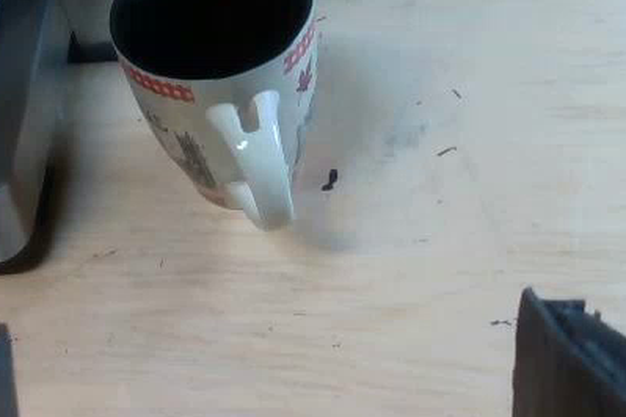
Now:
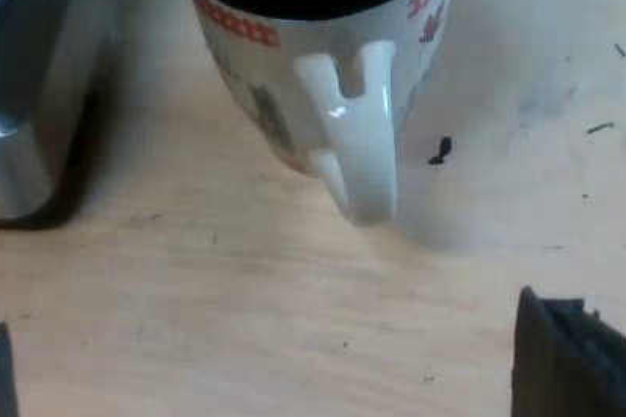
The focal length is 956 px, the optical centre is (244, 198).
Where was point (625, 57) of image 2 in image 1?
[460, 98]
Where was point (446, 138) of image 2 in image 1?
[333, 170]
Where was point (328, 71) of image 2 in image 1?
[231, 113]
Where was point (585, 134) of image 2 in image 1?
[436, 156]
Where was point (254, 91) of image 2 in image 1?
[180, 139]
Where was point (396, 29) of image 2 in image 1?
[277, 81]
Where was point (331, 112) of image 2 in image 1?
[238, 145]
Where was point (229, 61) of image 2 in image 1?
[160, 118]
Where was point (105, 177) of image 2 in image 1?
[68, 228]
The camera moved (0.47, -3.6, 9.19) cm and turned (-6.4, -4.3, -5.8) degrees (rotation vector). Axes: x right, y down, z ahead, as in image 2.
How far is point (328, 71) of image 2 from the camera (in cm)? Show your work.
Same point in image 1: (231, 113)
Lens distortion: small
Corrected for the turn = (231, 113) rotated by (6.4, 4.3, 5.8) degrees = (317, 6)
Shift in y = 6 − 71 = -65 px
Pixels from centre = 6 − 198 = -192 px
Depth = (focal length × move down − pixels from centre × move ahead) / shift = (956 × (-3.6) − (-192) × 9.19) / (-65) = (-3441.6 − (-1764.48)) / (-65) = -1677.12 / (-65) = 25.8 cm
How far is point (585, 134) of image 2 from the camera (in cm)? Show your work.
Same point in image 1: (436, 156)
Lens distortion: small
Corrected for the turn = (436, 156) rotated by (6.4, 4.3, 5.8) degrees = (523, 70)
Shift in y = 70 − 134 = -64 px
Pixels from centre = 70 − 198 = -128 px
Depth = (focal length × move down − pixels from centre × move ahead) / shift = (956 × (-3.6) − (-128) × 9.19) / (-64) = (-3441.6 − (-1176.32)) / (-64) = -2265.28 / (-64) = 35.4 cm
